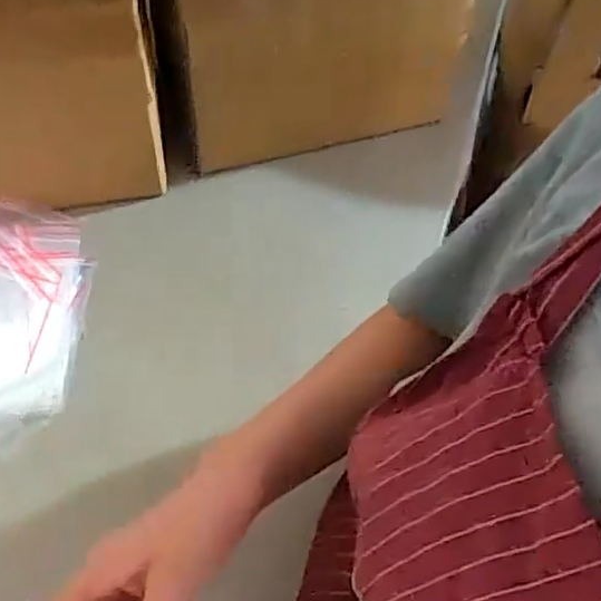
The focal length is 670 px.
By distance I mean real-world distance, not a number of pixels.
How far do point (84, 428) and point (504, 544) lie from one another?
0.431m

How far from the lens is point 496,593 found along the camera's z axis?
22.7 centimetres

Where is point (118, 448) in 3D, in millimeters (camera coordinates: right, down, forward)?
(-160, 130, 571)

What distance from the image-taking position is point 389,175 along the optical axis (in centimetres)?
85.4

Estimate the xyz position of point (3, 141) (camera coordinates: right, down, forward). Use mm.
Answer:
(-298, -159, 652)

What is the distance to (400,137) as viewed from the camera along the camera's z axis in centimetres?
82.1

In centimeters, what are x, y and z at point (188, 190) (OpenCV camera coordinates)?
(-12.6, -12.2, 73.6)

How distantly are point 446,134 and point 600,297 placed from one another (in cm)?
62.7

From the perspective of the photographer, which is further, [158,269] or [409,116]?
[409,116]

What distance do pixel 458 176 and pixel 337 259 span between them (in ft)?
0.850

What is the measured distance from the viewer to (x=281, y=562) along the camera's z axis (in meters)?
0.500

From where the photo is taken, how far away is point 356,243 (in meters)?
0.717

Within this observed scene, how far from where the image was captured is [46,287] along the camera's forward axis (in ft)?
2.099

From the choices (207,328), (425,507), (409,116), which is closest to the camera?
(425,507)

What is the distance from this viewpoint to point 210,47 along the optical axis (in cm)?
64.7

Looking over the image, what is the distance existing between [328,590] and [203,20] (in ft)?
1.629

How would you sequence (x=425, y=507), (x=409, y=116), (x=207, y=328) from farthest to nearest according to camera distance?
(x=409, y=116) > (x=207, y=328) > (x=425, y=507)

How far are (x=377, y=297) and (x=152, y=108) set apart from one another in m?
0.291

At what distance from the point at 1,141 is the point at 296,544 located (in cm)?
47.7

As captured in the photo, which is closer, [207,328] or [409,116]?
[207,328]

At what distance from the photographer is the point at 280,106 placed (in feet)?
2.399

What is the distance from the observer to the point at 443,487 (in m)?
0.258
